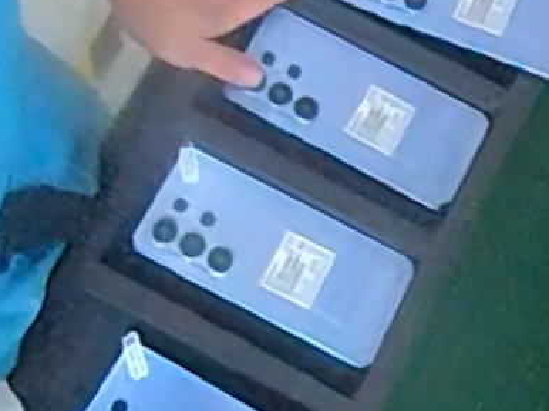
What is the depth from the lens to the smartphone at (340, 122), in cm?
71.9
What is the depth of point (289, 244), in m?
0.681
